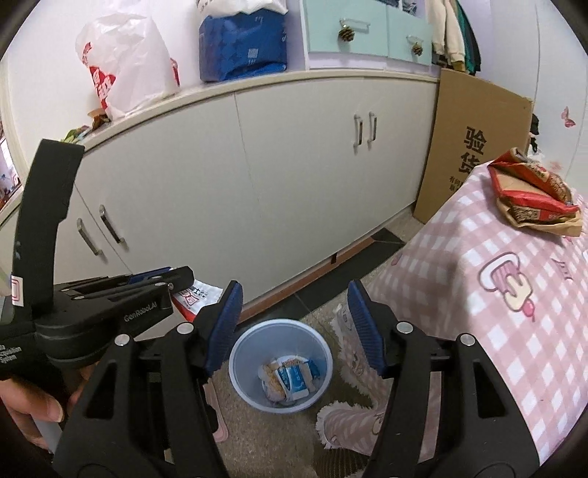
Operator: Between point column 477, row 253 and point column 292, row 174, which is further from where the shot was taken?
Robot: point column 292, row 174
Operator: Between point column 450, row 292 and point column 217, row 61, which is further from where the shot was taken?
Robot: point column 217, row 61
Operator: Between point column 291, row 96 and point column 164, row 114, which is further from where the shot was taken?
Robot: point column 291, row 96
